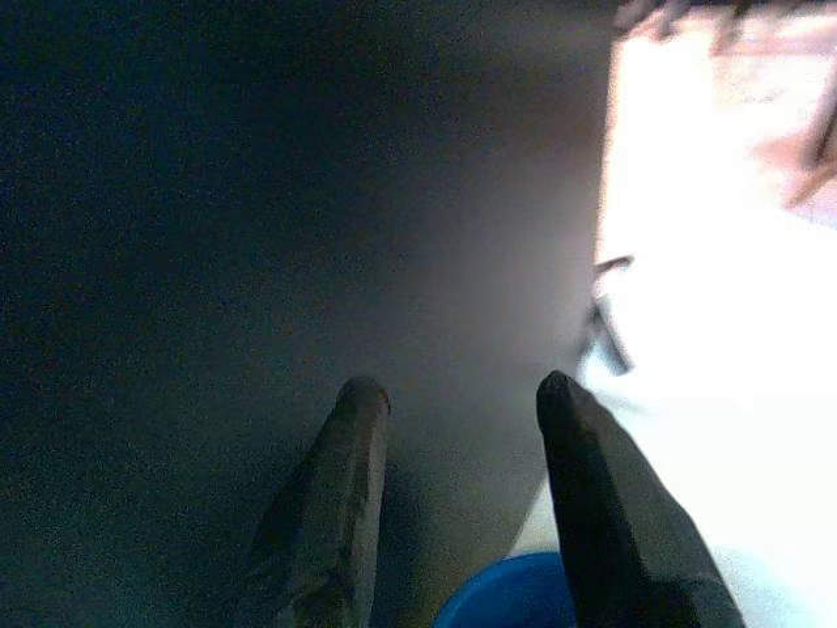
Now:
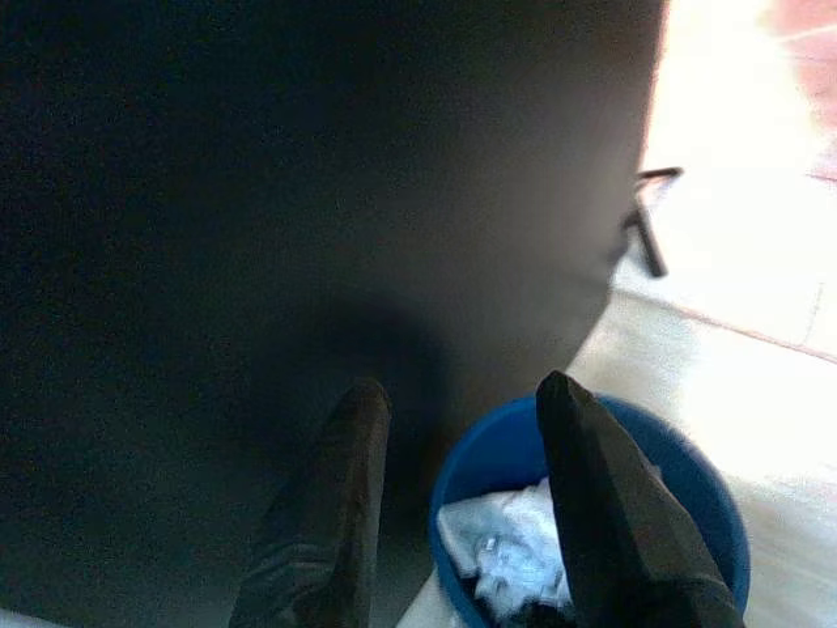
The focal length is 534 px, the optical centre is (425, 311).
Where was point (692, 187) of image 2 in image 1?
[648, 274]
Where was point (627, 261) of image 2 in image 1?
[592, 357]
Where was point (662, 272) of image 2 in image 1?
[628, 366]
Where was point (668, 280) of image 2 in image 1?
[635, 374]
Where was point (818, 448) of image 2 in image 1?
[809, 563]
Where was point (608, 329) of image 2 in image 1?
hidden
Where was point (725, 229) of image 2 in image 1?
[685, 318]
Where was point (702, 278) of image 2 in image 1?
[668, 371]
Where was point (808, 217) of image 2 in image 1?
[764, 303]
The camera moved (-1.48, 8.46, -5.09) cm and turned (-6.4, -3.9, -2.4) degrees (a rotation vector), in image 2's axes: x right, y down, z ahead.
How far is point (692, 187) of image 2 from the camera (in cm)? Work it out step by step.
Match in image 1: (648, 274)
Lens distortion: small
Corrected for the turn = (648, 274) rotated by (6.4, 3.9, 2.4) degrees = (698, 222)
Shift in y = 222 - 187 = 35 px
Pixels from centre = 222 - 311 = -89 px
Depth = (focal length * move down - pixels from centre * move ahead) / shift = (534 * 8.46 - (-89) * (-5.09)) / 35 = (4517.64 - 453.01) / 35 = 4064.63 / 35 = 116.1 cm
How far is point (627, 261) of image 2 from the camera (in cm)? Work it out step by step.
Match in image 1: (592, 357)
Lens distortion: small
Corrected for the turn = (592, 357) rotated by (6.4, 3.9, 2.4) degrees = (631, 305)
Shift in y = 305 - 261 = 44 px
Pixels from centre = 305 - 311 = -6 px
Depth = (focal length * move down - pixels from centre * move ahead) / shift = (534 * 8.46 - (-6) * (-5.09)) / 44 = (4517.64 - 30.54) / 44 = 4487.1 / 44 = 102.0 cm
